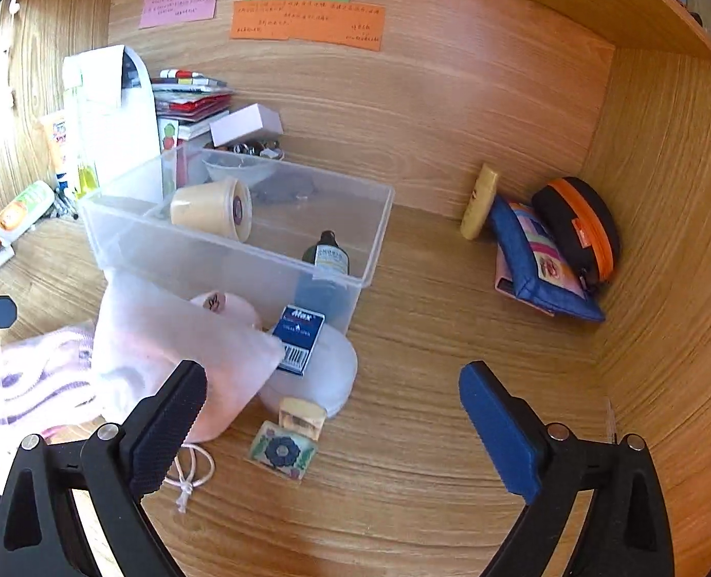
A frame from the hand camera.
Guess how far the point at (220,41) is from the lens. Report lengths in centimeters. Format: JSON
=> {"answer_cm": 31.4}
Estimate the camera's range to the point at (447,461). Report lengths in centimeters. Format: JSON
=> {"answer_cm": 17.9}
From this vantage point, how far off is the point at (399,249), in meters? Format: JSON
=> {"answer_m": 0.358}
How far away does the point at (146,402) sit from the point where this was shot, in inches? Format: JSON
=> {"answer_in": 2.8}
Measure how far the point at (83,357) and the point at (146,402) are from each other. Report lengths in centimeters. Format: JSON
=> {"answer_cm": 13.8}
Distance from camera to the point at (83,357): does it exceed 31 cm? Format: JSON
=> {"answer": false}
